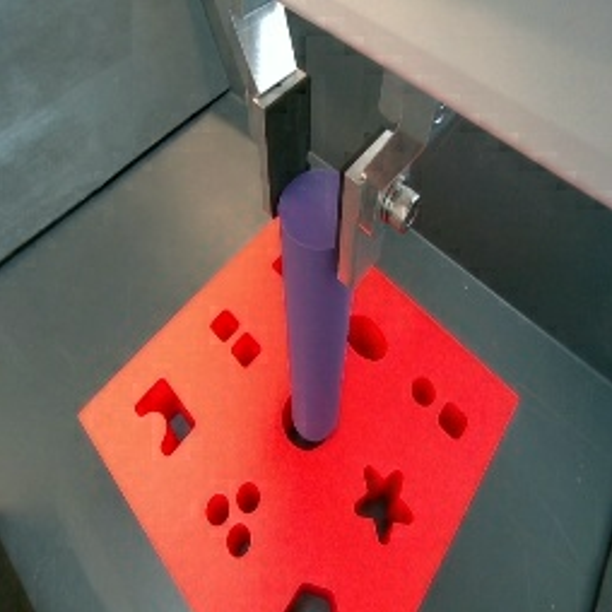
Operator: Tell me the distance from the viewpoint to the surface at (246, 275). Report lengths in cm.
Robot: 32.3 cm
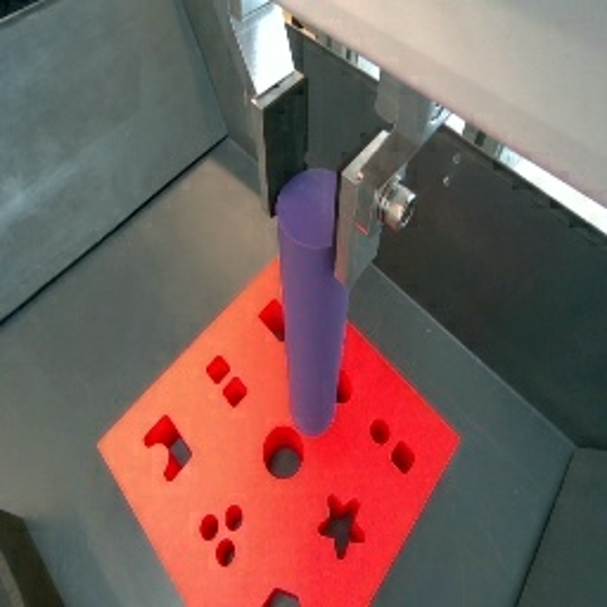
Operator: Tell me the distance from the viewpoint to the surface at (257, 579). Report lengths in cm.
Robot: 28.5 cm
